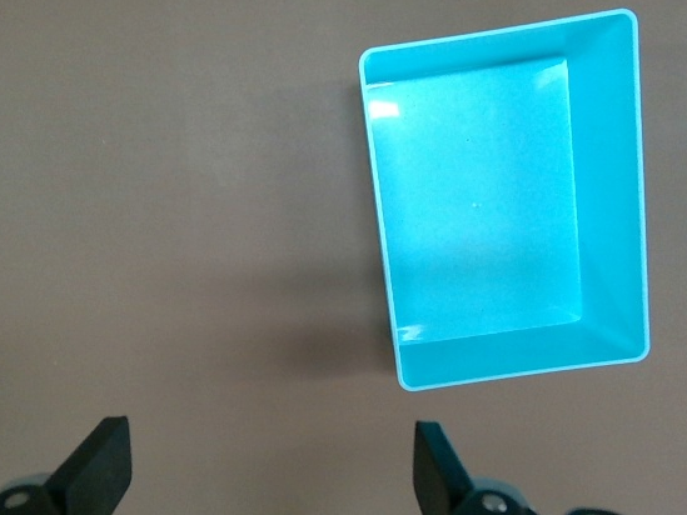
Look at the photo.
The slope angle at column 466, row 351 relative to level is 87°.
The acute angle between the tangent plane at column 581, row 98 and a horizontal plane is 86°.
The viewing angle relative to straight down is 9°.
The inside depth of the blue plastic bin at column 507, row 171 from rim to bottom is 9.6 cm.
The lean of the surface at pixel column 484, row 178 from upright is 90°.
